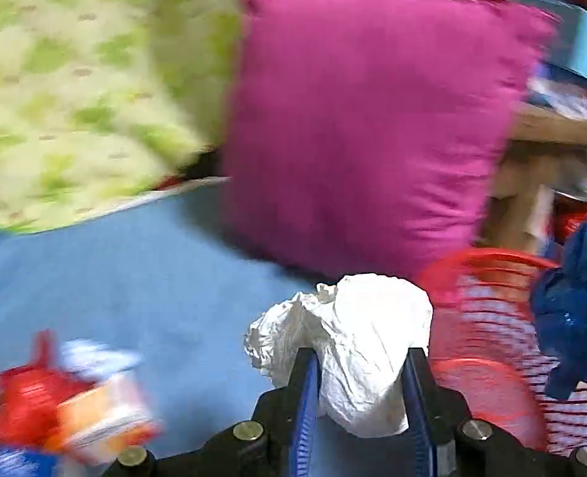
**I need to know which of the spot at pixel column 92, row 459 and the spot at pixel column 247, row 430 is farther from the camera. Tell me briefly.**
the spot at pixel column 92, row 459

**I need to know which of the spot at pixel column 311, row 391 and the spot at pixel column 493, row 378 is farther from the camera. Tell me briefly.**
the spot at pixel column 493, row 378

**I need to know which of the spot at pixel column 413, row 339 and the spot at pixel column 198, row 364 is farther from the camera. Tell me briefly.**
the spot at pixel column 198, row 364

